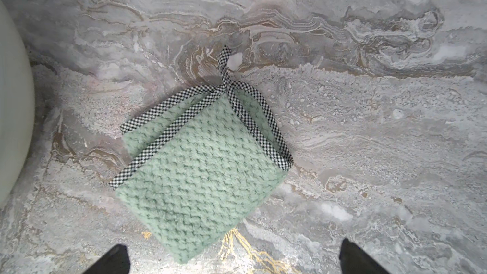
From the lens, the cloth is about 0.21 meters away.
The real width of the cloth is roughly 0.16 meters.
The depth of the bench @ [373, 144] is 0.23 meters.
From where the picture was taken, the pan is about 0.16 meters away.
